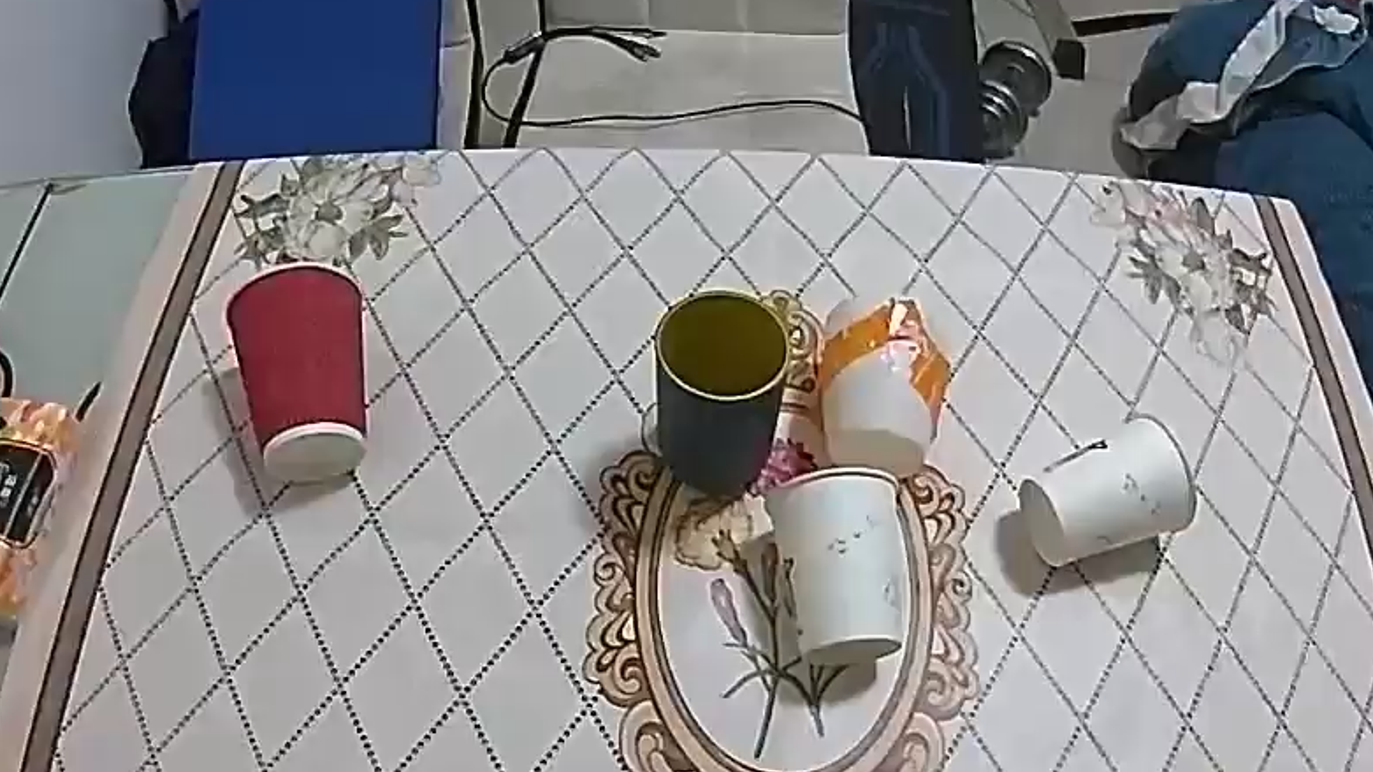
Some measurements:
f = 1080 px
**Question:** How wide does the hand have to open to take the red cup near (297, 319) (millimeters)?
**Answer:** ~74 mm

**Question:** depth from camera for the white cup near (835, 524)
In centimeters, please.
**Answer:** ~54.9 cm

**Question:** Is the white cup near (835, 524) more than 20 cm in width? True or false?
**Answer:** false

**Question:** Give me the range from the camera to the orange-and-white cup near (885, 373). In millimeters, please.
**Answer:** ~593 mm

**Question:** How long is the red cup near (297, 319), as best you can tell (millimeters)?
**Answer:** ~133 mm

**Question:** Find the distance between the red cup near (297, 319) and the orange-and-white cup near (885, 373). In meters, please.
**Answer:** ~0.346 m

